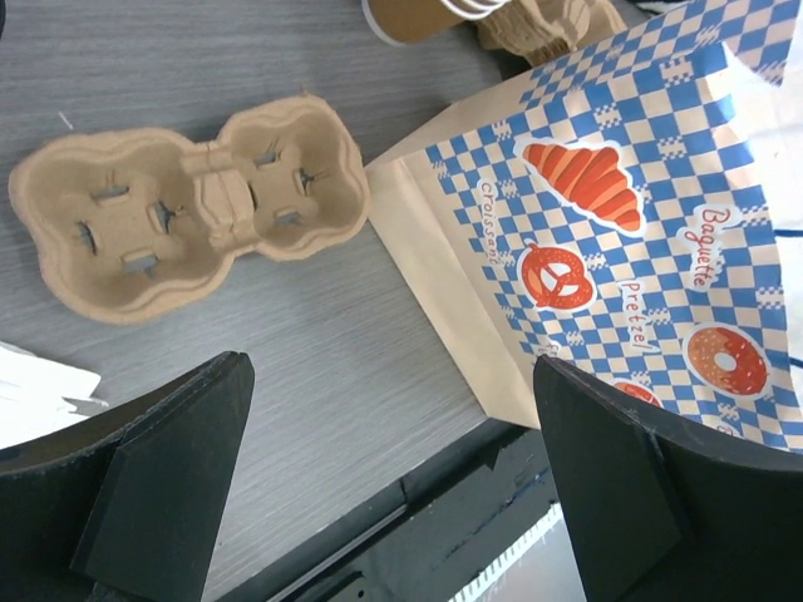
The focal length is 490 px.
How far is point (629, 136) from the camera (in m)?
0.236
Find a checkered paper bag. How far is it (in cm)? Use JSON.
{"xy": [590, 228], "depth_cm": 27.9}
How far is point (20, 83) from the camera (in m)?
0.278
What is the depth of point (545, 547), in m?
0.565
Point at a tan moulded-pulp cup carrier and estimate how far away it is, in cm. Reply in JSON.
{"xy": [141, 218], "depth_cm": 31.4}
